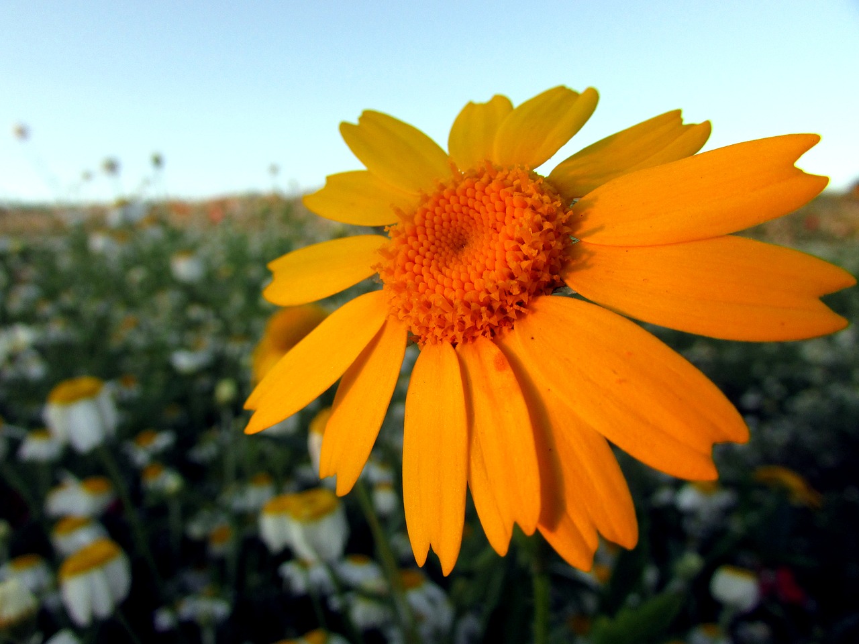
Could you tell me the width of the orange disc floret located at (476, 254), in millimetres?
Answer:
I'd estimate 18 millimetres.
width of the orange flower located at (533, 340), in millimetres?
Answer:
Just about 49 millimetres.
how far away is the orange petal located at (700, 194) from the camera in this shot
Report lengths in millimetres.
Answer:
Its depth is about 47 millimetres.
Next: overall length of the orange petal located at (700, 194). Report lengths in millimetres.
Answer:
Roughly 18 millimetres at its longest.
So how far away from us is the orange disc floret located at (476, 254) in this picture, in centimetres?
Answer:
Its depth is about 5.8 centimetres.
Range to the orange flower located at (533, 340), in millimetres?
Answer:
Estimated at 50 millimetres.
